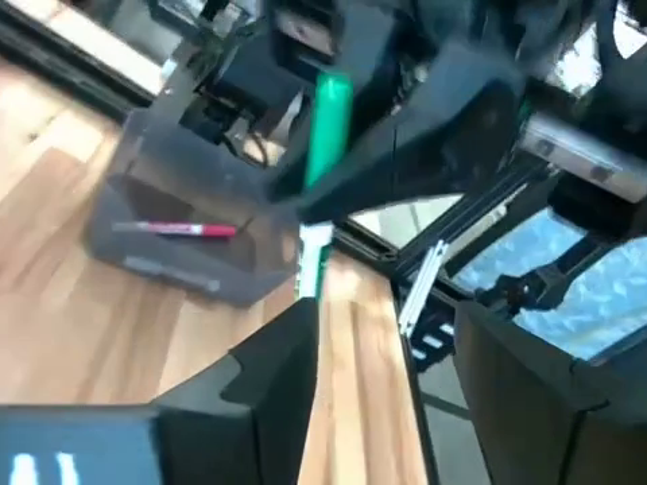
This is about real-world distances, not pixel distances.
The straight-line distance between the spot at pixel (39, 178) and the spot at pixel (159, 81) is 10.8 in.
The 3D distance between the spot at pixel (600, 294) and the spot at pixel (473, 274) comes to 29.9 in.
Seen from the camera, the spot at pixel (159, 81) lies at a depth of 24.7 in.
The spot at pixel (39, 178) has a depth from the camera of 16.2 in.
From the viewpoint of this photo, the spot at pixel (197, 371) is 15.3 in away.
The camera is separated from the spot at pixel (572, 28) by 7.3 in.
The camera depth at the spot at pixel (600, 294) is 79.6 in.
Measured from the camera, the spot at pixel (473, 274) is 104.6 in away.
